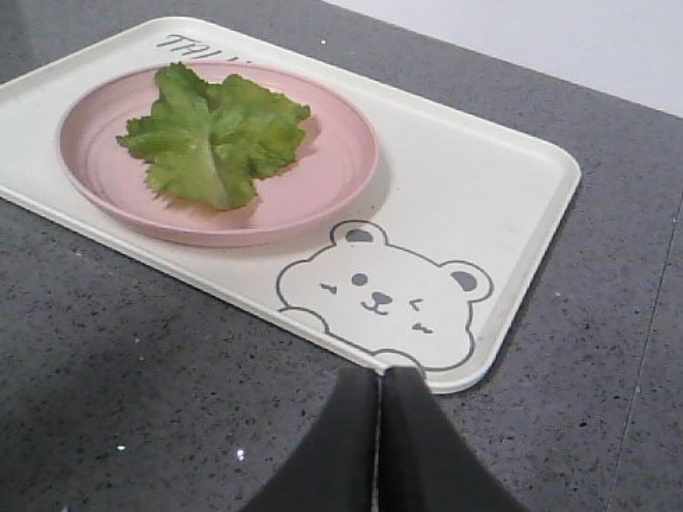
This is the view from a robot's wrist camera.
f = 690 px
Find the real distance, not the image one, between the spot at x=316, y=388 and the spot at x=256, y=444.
4.1 cm
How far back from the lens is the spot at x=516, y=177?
48.9 cm
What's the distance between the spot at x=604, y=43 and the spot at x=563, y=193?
20.7 cm
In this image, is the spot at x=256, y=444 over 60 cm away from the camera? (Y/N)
N
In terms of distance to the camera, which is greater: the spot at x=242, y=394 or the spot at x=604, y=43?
The spot at x=604, y=43
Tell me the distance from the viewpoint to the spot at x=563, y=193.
47.4 cm
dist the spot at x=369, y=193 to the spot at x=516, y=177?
11.4 cm
